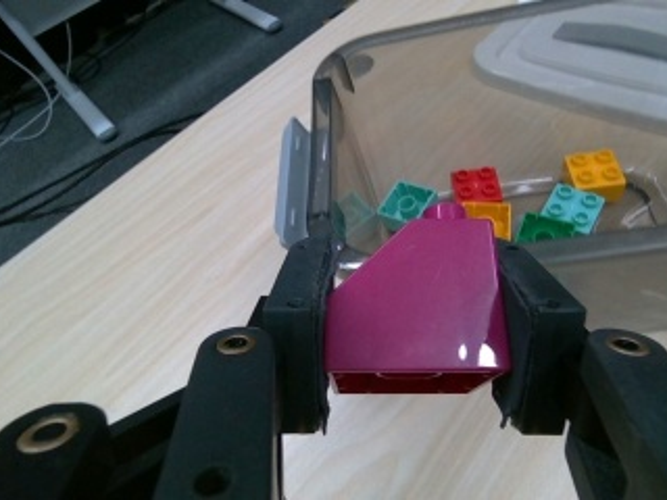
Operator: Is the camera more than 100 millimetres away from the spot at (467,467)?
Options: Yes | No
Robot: Yes
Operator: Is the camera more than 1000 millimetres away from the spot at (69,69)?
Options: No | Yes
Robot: Yes
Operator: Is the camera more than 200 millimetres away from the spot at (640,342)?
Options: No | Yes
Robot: No
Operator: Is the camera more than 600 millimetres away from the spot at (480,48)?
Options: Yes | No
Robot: No
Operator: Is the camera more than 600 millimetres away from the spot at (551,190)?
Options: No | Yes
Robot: No
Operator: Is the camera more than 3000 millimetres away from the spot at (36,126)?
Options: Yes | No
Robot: No
